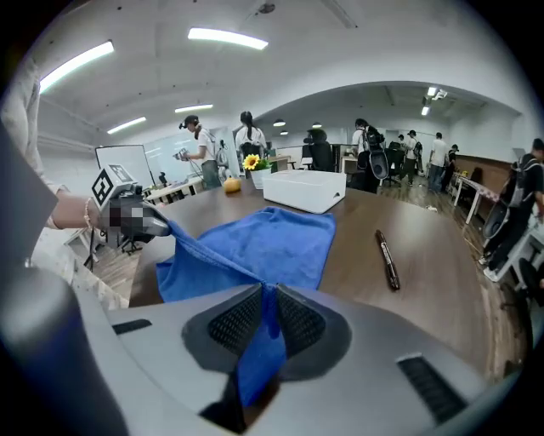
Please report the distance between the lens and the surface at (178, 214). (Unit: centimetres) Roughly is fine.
50 centimetres

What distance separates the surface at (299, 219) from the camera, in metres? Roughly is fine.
0.32 metres

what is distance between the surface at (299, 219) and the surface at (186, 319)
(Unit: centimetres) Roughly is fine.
30 centimetres

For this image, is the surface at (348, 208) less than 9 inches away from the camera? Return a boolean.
false

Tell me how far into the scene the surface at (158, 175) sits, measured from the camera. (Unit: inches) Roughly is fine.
141 inches

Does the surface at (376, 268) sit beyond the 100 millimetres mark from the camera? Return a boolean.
true

